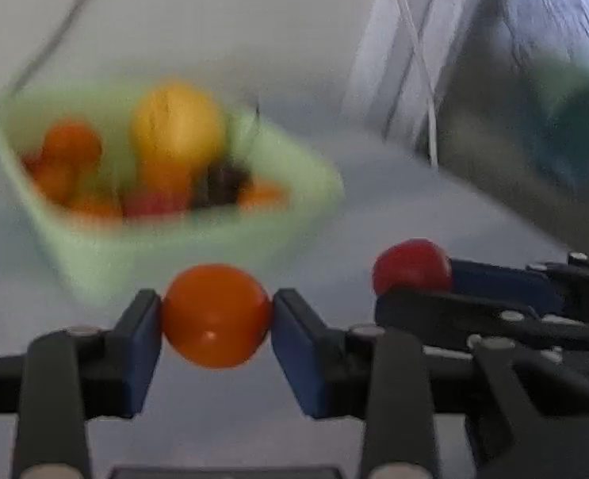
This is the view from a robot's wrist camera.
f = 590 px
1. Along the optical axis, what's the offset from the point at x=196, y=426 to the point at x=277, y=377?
3.6 cm
